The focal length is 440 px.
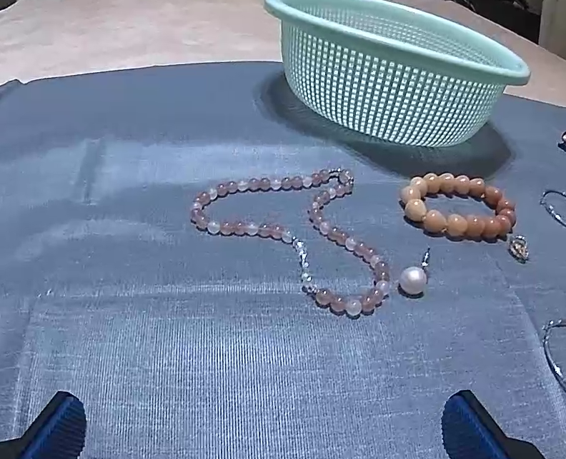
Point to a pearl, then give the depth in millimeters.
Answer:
(411, 280), 187 millimeters

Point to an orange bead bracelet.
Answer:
(460, 207)

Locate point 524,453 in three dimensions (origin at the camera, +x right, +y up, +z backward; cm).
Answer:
(5.1, -4.5, -7.3)

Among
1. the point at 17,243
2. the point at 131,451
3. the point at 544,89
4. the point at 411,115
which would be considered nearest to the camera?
the point at 131,451

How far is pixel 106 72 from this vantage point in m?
0.393

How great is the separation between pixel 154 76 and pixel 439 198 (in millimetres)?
274

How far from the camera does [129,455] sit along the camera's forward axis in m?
0.121

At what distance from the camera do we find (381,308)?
0.181 m

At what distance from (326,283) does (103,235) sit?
0.357ft

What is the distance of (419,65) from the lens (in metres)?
0.235

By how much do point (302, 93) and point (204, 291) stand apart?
0.603 ft

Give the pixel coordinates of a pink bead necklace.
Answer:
(299, 235)

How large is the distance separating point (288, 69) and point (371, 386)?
9.42 inches

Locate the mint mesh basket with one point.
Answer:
(396, 68)

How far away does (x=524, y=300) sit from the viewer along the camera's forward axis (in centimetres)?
19.3

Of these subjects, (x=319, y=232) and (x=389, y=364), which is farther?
(x=319, y=232)

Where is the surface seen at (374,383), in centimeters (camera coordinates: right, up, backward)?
(3.4, -5.6, -15.1)

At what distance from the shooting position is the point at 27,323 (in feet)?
0.509

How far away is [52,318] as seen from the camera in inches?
6.26

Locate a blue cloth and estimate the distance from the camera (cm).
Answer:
(235, 378), 14.9 cm

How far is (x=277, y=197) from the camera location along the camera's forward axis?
238 millimetres

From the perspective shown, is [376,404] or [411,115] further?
[411,115]
